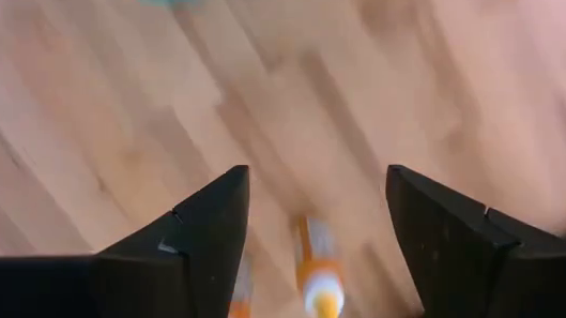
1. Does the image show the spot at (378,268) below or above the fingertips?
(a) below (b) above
a
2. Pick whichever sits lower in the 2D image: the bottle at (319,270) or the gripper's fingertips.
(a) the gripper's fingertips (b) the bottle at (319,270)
b
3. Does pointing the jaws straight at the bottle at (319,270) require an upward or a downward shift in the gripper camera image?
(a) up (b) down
b
